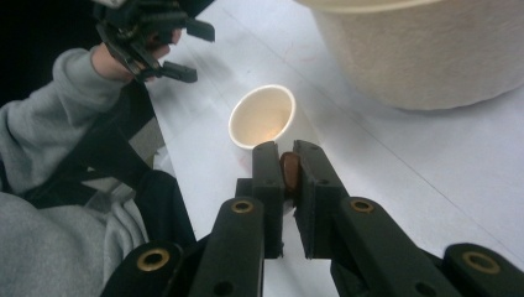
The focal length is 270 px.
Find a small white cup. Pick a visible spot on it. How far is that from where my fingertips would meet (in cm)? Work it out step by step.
Where the fingertips would meet: pixel (282, 163), depth: about 11.2 cm
Small white cup: pixel (268, 119), depth: about 26.3 cm
Ahead = object depth - fingertip depth = 26.3 - 11.2 = 15.1 cm
Right of the fingertips: about -0.2 cm
Down from the fingertips: about -3.4 cm
Straight-line distance = sqrt(ahead^2 + right^2 + down^2) = sqrt(15.1^2 + (-0.2)^2 + (-3.4)^2) = 15.5 cm
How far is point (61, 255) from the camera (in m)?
0.31
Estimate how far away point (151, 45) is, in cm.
37.1
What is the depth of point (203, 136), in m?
0.35
